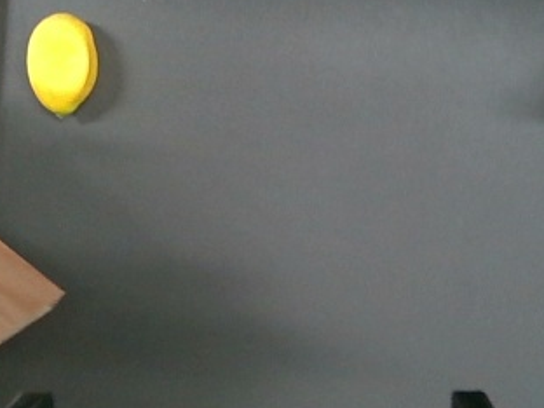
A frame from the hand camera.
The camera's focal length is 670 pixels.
Let me check the distance from the desk at (384,279) to the point at (206,393). (Unit: cm) Roughly is fine. Say it as you would aloud. Answer: Twenty centimetres.
Distance from the point at (253,159) to the point at (506,105)? (Unit: cm) Roughly is fine. Say it as you would aloud. Answer: Twenty-three centimetres.
Report the depth value at the desk at (384,279). (Unit: cm) Roughly is fine. Say it as you would aloud. Answer: Sixty-two centimetres.
